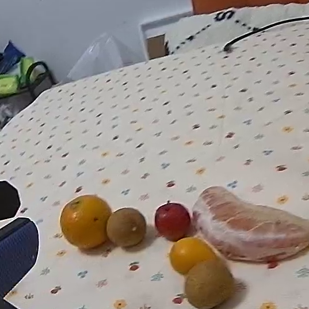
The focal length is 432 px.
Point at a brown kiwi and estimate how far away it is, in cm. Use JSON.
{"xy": [126, 228], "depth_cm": 27.6}
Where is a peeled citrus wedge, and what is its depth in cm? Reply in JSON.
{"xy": [252, 225], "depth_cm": 23.8}
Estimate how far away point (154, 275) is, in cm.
25.3
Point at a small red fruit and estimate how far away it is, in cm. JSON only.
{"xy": [172, 222], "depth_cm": 27.3}
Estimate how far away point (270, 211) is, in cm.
25.5
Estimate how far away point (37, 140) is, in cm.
50.8
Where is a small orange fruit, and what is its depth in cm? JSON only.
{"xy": [190, 254], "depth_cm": 23.4}
